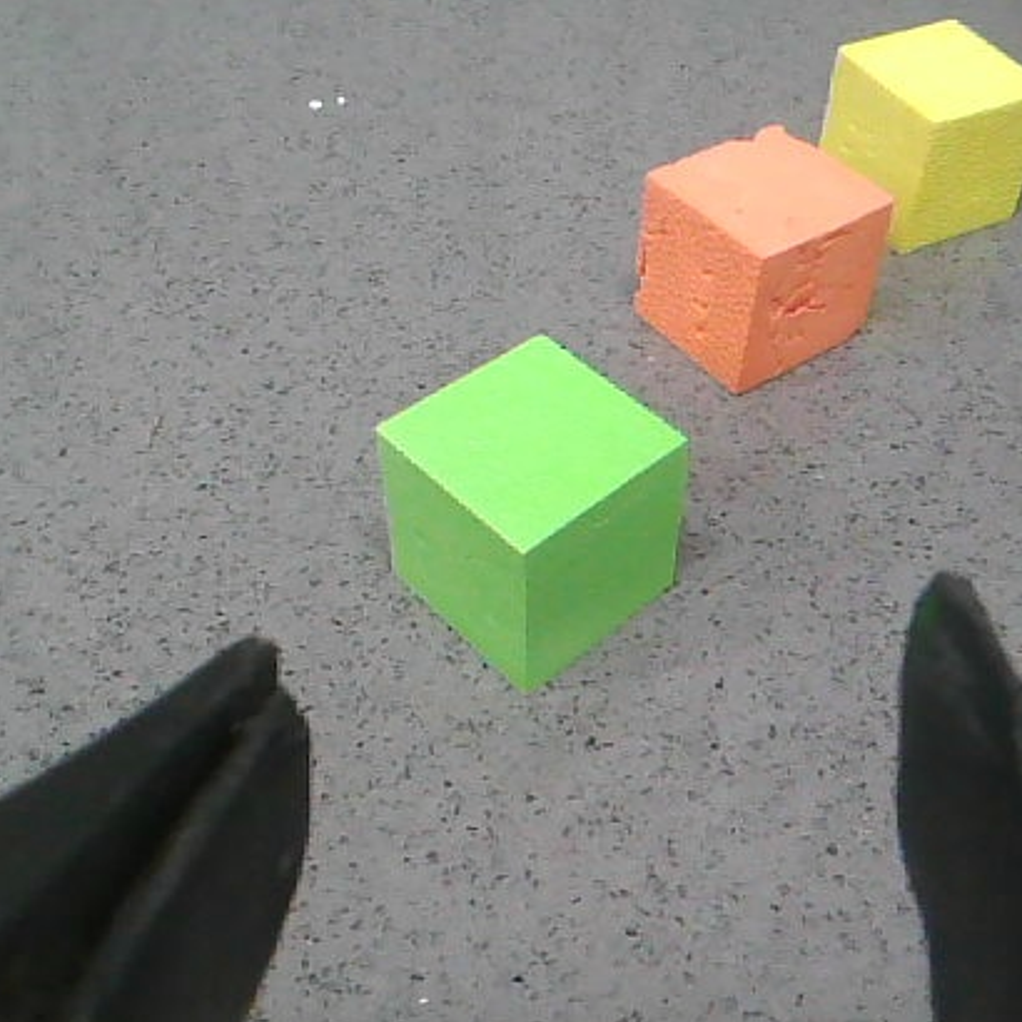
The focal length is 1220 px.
**Does the green cube surpass 0.054 meters in width? Write 1 for yes and 0 for no.**
1

